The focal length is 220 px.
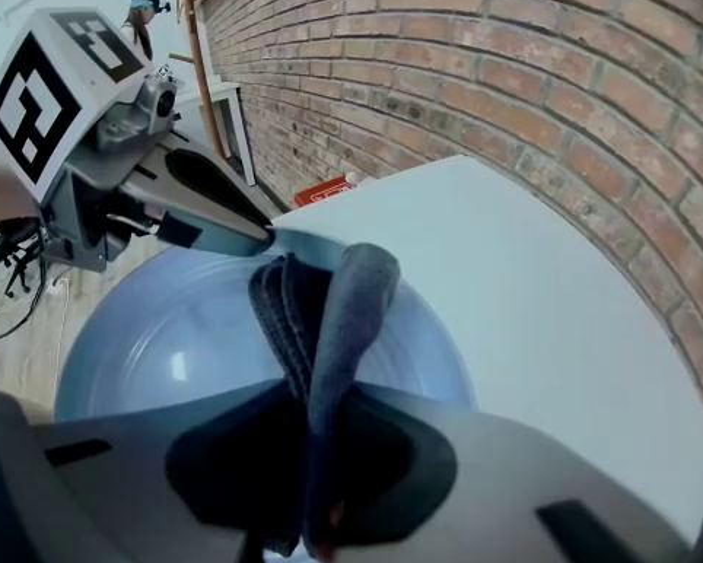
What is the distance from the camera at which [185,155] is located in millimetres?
111

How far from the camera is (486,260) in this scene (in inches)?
8.62

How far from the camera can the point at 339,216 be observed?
0.228 m

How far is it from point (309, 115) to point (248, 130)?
839 millimetres

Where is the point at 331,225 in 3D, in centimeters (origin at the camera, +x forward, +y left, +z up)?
(21.9, 1.9, 5.7)

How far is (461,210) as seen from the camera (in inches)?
10.32

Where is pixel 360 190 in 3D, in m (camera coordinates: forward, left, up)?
(0.261, -0.014, 0.112)

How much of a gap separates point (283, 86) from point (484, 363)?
1059 millimetres

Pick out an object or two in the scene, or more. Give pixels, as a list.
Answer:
- dark folded cloth (328, 301)

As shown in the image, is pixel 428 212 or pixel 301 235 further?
pixel 428 212

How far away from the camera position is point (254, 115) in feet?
3.279

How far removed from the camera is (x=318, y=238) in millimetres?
156

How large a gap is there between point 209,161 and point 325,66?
0.653 metres

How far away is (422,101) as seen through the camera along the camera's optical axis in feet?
1.238

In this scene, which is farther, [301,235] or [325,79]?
[325,79]

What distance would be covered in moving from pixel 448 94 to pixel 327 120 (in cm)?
42.2

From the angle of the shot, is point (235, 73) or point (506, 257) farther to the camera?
point (235, 73)

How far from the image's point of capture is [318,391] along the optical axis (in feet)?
0.280
